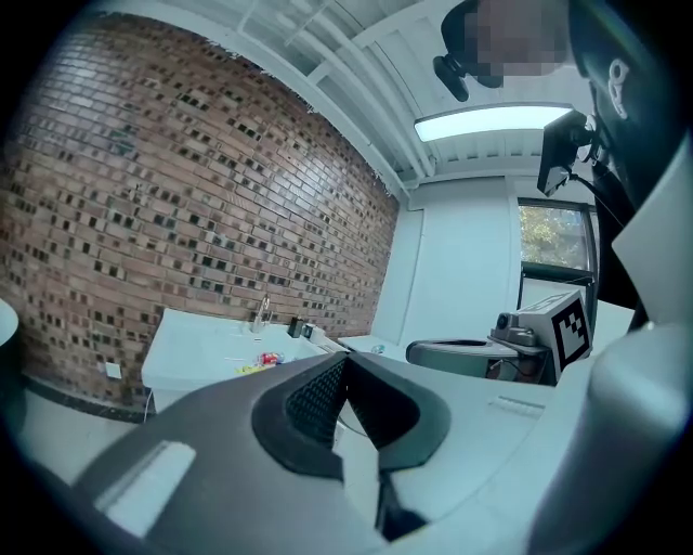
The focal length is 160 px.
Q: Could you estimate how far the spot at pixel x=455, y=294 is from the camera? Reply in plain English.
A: 1.45 meters, roughly.
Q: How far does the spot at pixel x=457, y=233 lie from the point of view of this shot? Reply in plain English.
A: 1.56 meters.
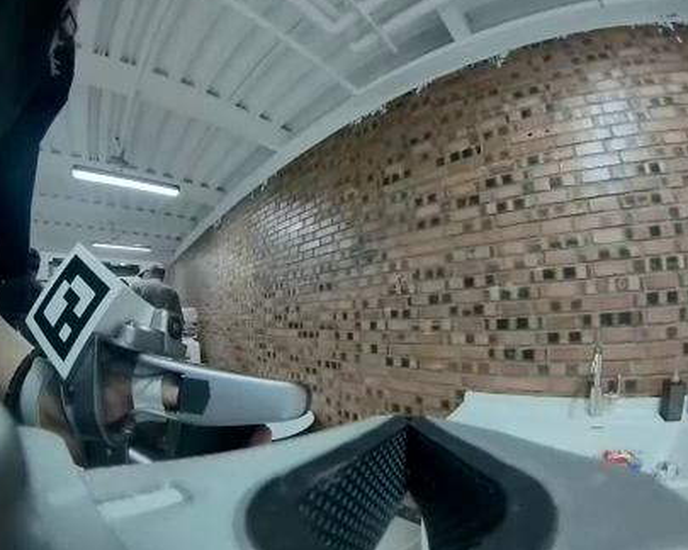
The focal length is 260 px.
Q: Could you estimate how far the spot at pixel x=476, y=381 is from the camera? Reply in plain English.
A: 0.91 meters, roughly.
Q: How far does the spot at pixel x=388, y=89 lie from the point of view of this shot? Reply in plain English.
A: 1.38 meters.
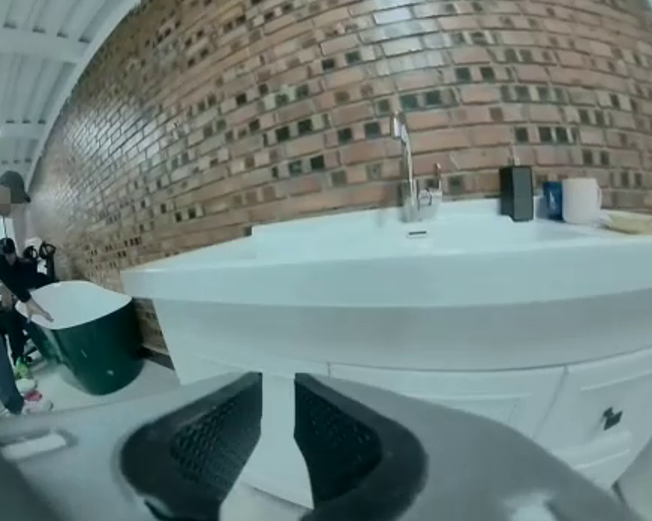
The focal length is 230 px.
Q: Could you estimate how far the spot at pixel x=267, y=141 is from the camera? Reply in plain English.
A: 0.69 meters, roughly.
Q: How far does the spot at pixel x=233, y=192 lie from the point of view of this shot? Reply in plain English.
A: 0.77 meters.
